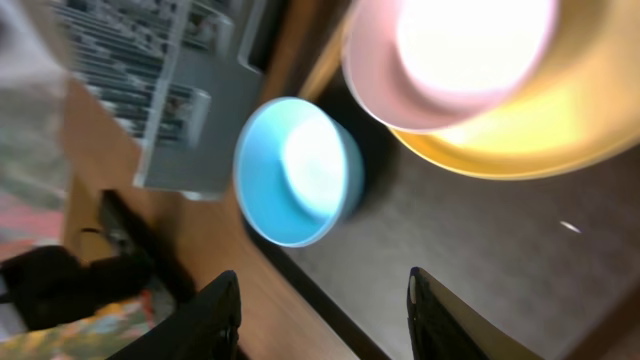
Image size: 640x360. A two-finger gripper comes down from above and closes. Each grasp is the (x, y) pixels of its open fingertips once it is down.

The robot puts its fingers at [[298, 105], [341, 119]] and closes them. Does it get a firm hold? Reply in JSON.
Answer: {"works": false, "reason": "too_narrow"}

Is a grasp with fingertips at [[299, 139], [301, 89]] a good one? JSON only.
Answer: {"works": true}

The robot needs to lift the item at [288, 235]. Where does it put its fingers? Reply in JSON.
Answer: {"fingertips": [[309, 139], [328, 83]]}

